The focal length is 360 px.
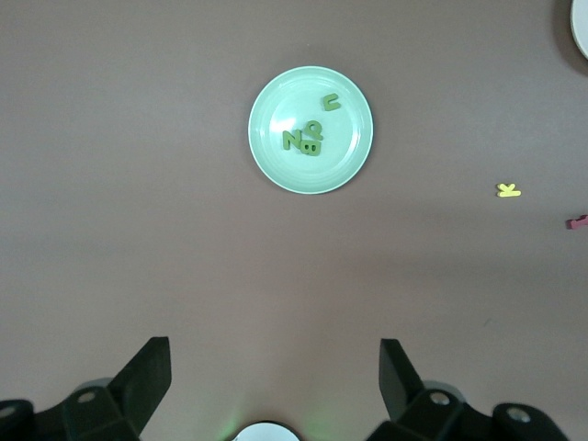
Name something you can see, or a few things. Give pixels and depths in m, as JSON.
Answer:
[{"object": "green plate", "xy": [272, 162], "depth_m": 0.596}]

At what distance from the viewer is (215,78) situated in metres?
0.587

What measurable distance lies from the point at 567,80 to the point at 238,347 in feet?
2.354

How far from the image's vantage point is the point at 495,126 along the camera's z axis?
1.883ft

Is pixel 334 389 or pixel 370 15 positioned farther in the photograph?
pixel 334 389

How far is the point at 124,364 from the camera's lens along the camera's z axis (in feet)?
2.295

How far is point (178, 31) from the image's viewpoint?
1.891 feet

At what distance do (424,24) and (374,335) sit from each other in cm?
53.1

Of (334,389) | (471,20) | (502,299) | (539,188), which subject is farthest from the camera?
(334,389)

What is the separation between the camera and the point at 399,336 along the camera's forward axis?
2.140 ft

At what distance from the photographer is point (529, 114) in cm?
56.7

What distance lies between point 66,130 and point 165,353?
626mm

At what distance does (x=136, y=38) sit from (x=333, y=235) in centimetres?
46.5

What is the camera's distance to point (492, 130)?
1.888ft

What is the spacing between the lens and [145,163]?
0.622 m

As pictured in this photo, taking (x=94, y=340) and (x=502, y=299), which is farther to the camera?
(x=94, y=340)

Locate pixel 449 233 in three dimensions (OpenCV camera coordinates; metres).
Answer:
(0.263, 0.016, 0.611)

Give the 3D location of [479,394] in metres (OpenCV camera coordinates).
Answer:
(0.343, 0.320, 0.664)
